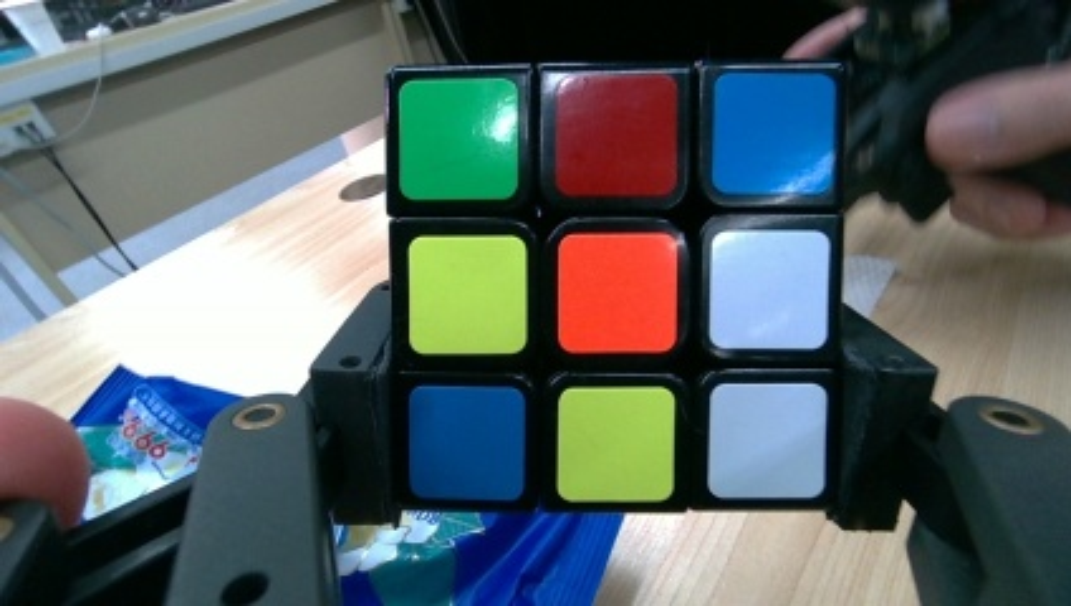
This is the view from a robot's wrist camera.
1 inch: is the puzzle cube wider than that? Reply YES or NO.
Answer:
YES
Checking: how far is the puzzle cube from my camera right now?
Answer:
approx. 3.1 inches
